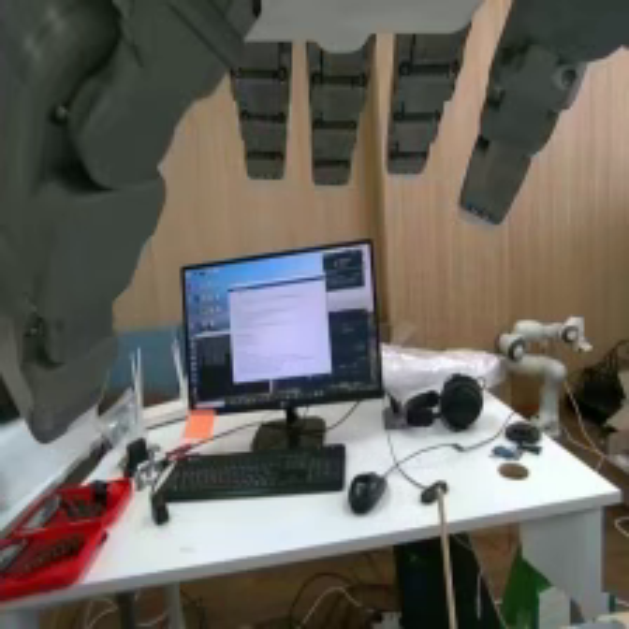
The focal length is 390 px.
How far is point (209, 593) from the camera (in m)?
1.748
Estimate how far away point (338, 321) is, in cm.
104.6
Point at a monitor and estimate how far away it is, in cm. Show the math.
Pixel: (290, 329)
Edge pixels: (186, 354), (376, 340)
Apparent span = √((376 − 186)² + (354 − 340)²) = 191 px
Actual span ≈ 53.4 cm
Depth = focal length × actual span ÷ apparent span = 390 × 53.4 ÷ 191 = 109.0 cm
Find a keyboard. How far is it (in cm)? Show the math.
Pixel: (310, 470)
Edge pixels: (169, 479), (342, 468)
Apparent span = √((342 − 169)² + (479 − 468)²) = 173 px
Actual span ≈ 42.3 cm
Depth = focal length × actual span ÷ apparent span = 390 × 42.3 ÷ 173 = 95.4 cm
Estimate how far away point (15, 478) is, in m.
0.956
